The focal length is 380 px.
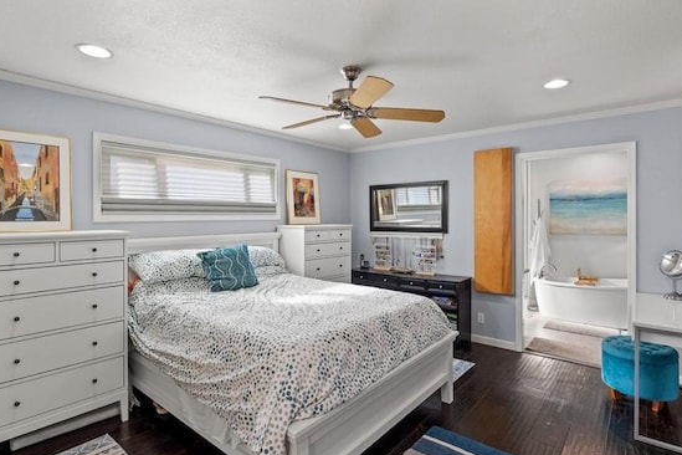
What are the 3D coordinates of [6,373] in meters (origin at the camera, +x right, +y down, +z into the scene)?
(-2.01, 0.87, 2.32)

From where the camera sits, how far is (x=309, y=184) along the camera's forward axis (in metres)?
4.99

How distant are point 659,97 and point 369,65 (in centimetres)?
260

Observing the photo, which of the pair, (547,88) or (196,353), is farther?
(547,88)

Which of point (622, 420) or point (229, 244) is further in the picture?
point (229, 244)

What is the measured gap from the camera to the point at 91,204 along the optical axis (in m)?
3.08

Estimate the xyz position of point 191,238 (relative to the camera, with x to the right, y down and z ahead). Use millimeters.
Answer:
(-1440, 99, 3677)

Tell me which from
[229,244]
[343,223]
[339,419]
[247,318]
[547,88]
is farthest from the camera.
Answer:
[343,223]

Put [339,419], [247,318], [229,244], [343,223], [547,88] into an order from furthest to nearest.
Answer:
1. [343,223]
2. [229,244]
3. [547,88]
4. [247,318]
5. [339,419]

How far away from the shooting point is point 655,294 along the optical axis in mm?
3368

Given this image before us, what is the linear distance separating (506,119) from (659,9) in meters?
2.11

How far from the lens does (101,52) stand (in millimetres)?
2278

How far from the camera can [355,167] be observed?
18.4ft

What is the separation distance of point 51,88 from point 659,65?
14.0 ft

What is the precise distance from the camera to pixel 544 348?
4.23m

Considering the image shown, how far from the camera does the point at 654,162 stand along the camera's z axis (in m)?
3.36

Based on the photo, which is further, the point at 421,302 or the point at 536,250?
the point at 536,250

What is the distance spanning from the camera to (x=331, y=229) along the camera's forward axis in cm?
470

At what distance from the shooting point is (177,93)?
3051 millimetres

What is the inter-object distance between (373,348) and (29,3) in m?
2.51

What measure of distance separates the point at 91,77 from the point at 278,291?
2.14 m

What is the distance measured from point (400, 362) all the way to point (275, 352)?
947mm

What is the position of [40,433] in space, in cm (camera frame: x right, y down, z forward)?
(-197, 134, 254)
